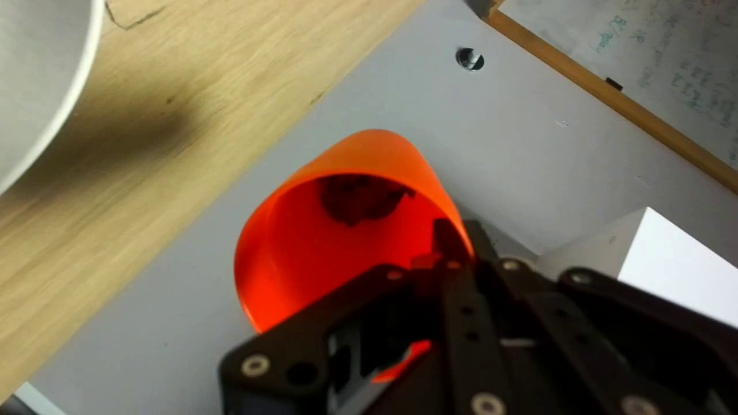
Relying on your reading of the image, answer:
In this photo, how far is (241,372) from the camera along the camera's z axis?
83 millimetres

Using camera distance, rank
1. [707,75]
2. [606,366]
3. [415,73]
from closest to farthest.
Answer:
[606,366] < [415,73] < [707,75]

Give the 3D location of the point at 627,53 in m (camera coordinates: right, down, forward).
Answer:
(0.703, -0.430, 1.167)

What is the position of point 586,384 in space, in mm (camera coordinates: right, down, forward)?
(39, 32, 76)

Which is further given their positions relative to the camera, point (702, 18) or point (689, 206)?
point (702, 18)

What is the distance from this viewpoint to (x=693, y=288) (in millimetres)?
607

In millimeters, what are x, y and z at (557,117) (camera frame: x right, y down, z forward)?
(452, -224, 1032)

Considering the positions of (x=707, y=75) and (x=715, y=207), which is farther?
(x=707, y=75)

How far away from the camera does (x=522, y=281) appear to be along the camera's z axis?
0.12 meters

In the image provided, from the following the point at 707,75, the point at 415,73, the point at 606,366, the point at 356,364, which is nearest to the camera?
the point at 606,366

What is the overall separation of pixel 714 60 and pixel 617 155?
1.730 ft

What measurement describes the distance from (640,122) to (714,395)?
1222mm

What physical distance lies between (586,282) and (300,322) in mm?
79

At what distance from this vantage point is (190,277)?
0.72 m

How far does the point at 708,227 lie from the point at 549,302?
1.25 metres

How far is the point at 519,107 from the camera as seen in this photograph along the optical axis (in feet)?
3.32

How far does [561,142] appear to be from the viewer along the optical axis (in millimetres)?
1019

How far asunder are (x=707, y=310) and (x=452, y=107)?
1.976 feet

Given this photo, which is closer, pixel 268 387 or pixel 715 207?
pixel 268 387

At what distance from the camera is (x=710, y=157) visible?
1.13 meters

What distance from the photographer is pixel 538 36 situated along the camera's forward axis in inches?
43.14

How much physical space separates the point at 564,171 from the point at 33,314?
3.282 ft

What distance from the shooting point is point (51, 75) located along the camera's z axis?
0.12 metres
